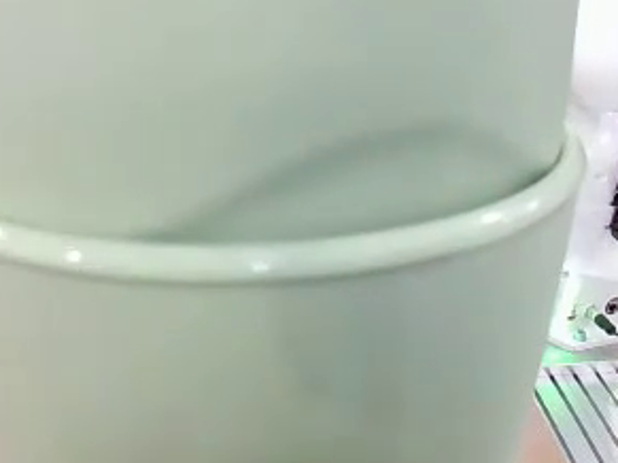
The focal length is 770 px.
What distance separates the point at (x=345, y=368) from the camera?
Maybe 2.7in.

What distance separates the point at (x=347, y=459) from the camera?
Maybe 2.9in.

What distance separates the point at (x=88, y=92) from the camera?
Maybe 2.4in.

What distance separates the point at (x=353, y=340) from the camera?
Maybe 2.7in.

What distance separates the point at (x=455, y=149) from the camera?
Maybe 2.7in.

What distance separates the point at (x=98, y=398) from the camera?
Maybe 2.8in.

